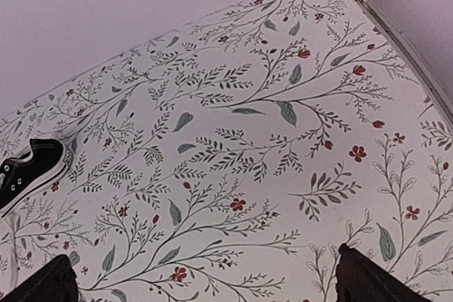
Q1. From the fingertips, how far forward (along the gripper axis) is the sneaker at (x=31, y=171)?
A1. The axial distance from the jaws to the sneaker at (x=31, y=171) is 26.5 cm.

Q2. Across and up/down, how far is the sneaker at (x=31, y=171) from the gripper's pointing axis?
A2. Aligning the claw with the sneaker at (x=31, y=171) in the gripper's own frame takes 25.0 cm left and 15.7 cm down.

